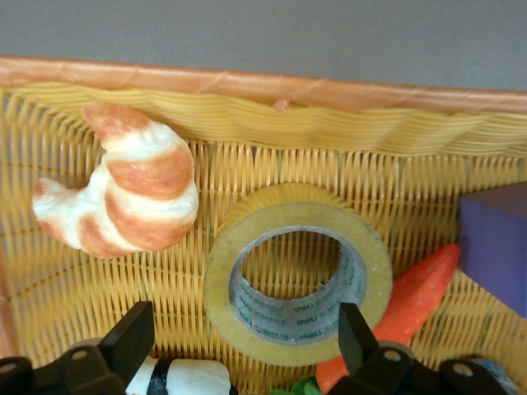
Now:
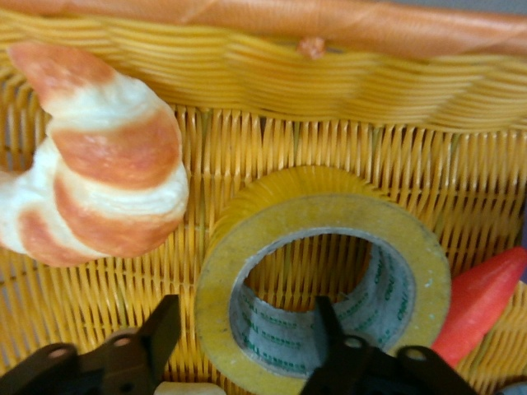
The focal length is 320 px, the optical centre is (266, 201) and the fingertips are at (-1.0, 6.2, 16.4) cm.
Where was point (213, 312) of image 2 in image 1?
[216, 290]
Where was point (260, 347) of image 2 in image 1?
[253, 321]
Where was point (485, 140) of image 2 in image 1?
[424, 161]
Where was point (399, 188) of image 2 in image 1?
[360, 199]
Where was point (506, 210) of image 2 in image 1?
[446, 215]
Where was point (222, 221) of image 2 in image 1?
[224, 226]
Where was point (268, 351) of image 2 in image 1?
[259, 324]
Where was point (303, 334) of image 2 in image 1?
[288, 315]
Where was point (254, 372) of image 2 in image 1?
[248, 338]
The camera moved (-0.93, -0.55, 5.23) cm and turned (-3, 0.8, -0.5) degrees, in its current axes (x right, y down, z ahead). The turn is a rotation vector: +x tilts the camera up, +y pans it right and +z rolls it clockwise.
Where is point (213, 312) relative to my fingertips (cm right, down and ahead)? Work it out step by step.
Match in image 1: (216, 290)
Lens distortion: small
With the camera's turn undone = (216, 290) rotated by (3, -0.8, 0.5) degrees = (211, 272)
Parallax in y = 272 - 312 = -40 px
Pixels from centre = 272 - 201 = 71 px
Depth = (focal length · move down - pixels from centre · move ahead) / parallax = (320 · (-0.55) - 71 · 5.23) / (-40) = (-176 - 371.33) / (-40) = -547.33 / (-40) = 13.7 cm
Right of the camera = (x - centre x) · depth / focal length = (213 - 266) · 13.7 / 320 = -2.3 cm
Down from the camera = (y - centre y) · depth / focal length = (312 - 201) · 13.7 / 320 = 4.8 cm
From the fingertips = (right, down, depth) - fingertips = (-2.3, 4.8, 13.7) - (-1.0, 6.2, 16.4) = (-1.3, -1.4, -2.7) cm
If I closed now, would that point be between the fingertips? maybe
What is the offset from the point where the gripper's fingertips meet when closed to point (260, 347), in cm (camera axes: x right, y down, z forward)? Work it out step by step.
Match in image 1: (253, 321)
Lens distortion: small
With the camera's turn undone = (253, 321) rotated by (3, -0.8, 0.5) degrees = (248, 302)
Parallax in y = 302 - 347 = -45 px
Pixels from centre = 302 - 201 = 101 px
Depth = (focal length · move down - pixels from centre · move ahead) / parallax = (320 · (-0.55) - 101 · 5.23) / (-45) = (-176 - 528.23) / (-45) = -704.23 / (-45) = 15.6 cm
Right of the camera = (x - centre x) · depth / focal length = (260 - 266) · 15.6 / 320 = -0.3 cm
Down from the camera = (y - centre y) · depth / focal length = (347 - 201) · 15.6 / 320 = 7.1 cm
From the fingertips = (right, down, depth) - fingertips = (-0.3, 7.1, 15.6) - (-1.0, 6.2, 16.4) = (0.7, 0.9, -0.8) cm
If I closed now, would that point be between the fingertips? yes
